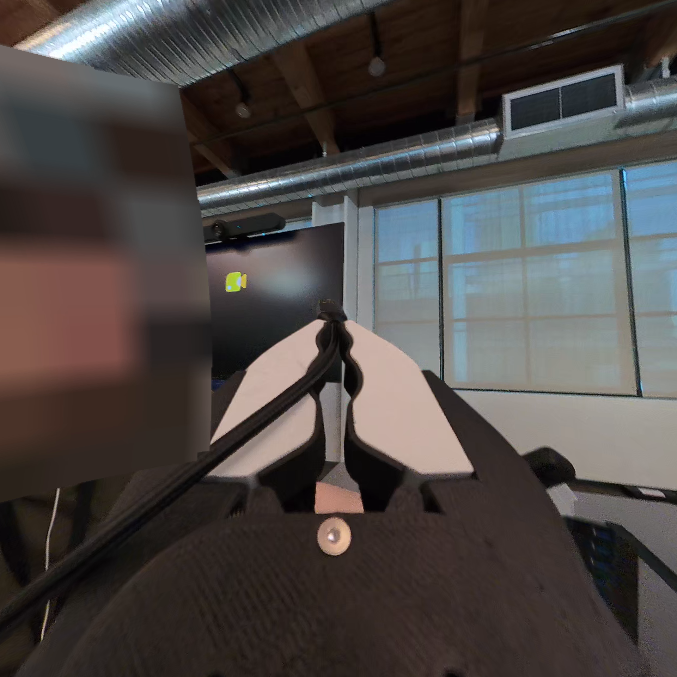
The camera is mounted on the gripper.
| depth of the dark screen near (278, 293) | 1.809 m |
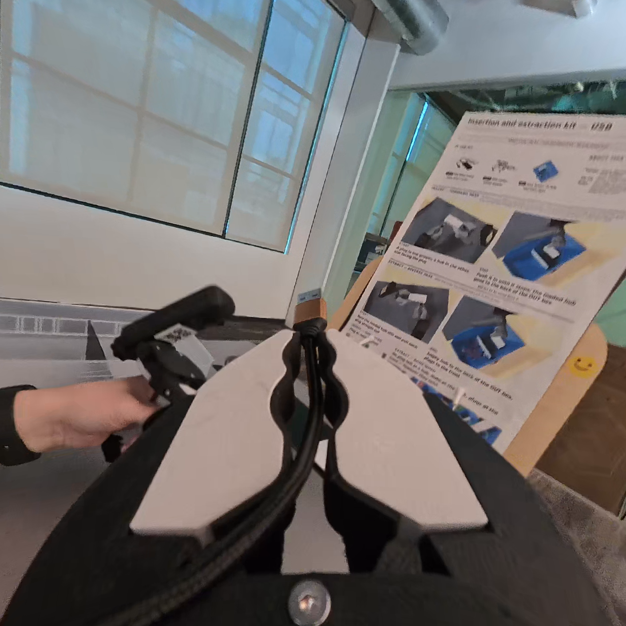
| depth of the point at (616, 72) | 2.279 m |
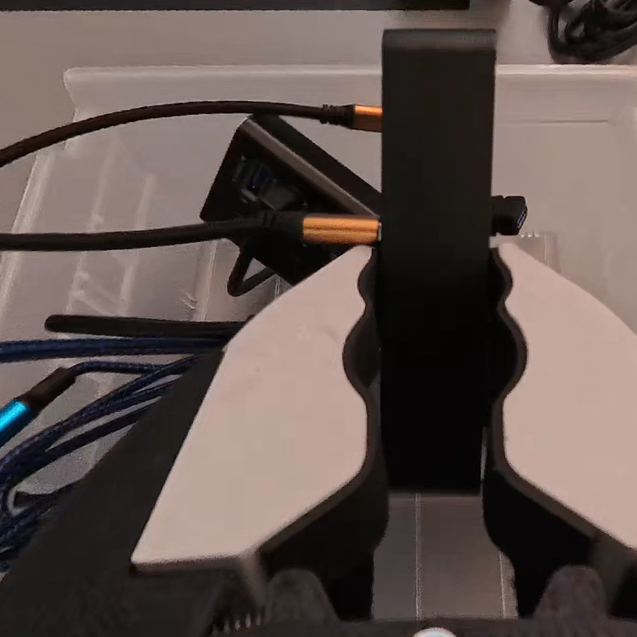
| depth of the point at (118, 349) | 0.162 m |
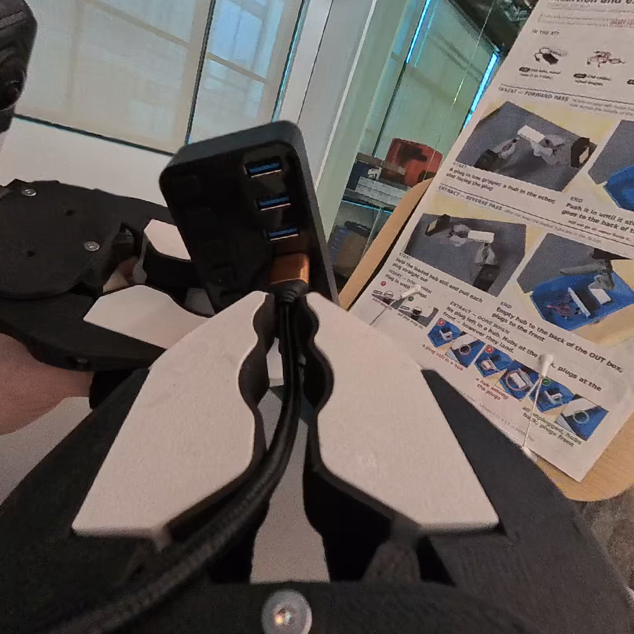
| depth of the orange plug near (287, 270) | 0.152 m |
